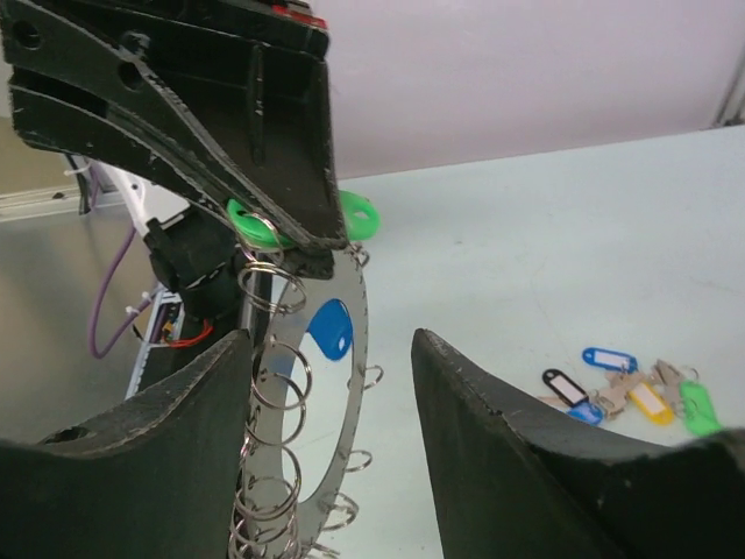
**Of the gripper's left or right sides in the wrist camera view, which one lacks the blue tag at pixel (x=602, y=358)?
A) left B) right**
A

**If the green key tag at pixel (x=701, y=410) switched sides relative to the gripper, would it end up on the camera's left?
A) yes B) no**
A

**Hooking the blue tag at pixel (x=602, y=358) and towing it rightward across the picture would take it which way, toward the centre or away from the centre?
A) away from the centre B) toward the centre**
A

**Should an alarm that triggers when the green key tag at pixel (x=701, y=410) is left of the gripper in the camera view stay silent?
A) no B) yes**
B

